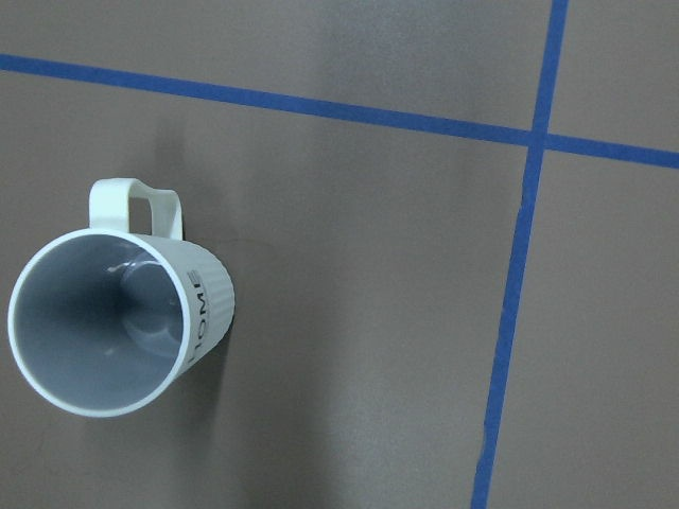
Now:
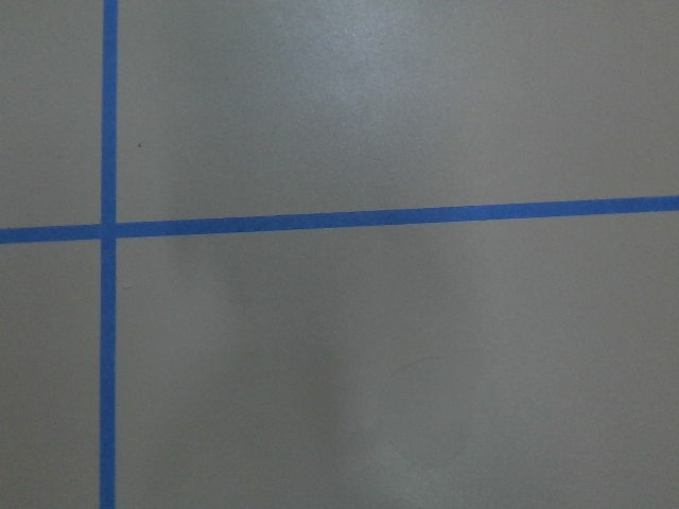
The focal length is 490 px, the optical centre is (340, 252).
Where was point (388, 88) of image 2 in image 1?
out of view
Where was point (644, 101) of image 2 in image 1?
[495, 19]
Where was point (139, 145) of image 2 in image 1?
out of view
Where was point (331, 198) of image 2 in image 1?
[146, 60]
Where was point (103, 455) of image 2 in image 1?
out of view
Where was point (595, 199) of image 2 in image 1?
[416, 114]
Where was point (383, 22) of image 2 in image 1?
out of view
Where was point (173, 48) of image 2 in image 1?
out of view
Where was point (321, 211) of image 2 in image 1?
[134, 71]
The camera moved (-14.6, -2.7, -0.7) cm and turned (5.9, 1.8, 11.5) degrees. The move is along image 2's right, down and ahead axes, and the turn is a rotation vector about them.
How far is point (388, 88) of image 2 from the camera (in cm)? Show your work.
Same point in image 1: out of view, so can't triangulate
Depth by eye ≈ 33.2 cm
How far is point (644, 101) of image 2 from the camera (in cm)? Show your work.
Same point in image 1: (495, 19)
Lens distortion: small
With the camera's turn undone = (495, 19) rotated by (-5.9, -1.8, -11.5) degrees = (430, 57)
Shift in x = 430 - 644 = -214 px
Pixels from centre = 430 - 340 = 90 px
Depth = (focal length * move right - pixels from centre * move ahead) / shift = (490 * (-14.6) - 90 * (-0.7)) / (-214) = (-7154 - (-63)) / (-214) = -7091 / (-214) = 33.1 cm
